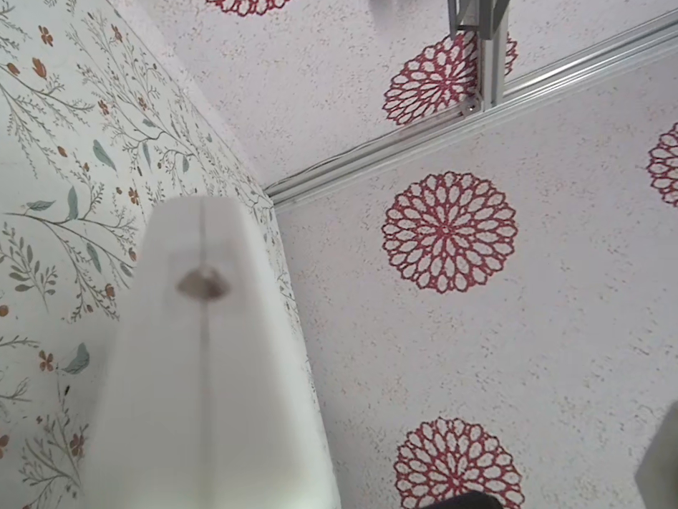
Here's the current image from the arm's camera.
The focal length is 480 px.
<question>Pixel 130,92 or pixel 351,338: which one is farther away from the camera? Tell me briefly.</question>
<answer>Probably pixel 351,338.</answer>
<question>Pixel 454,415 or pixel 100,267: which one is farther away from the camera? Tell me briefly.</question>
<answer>Probably pixel 454,415.</answer>
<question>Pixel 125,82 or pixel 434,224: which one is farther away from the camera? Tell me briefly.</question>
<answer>Probably pixel 434,224.</answer>
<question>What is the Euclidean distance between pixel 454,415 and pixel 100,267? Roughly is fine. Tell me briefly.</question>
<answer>I'd say 64 centimetres.</answer>
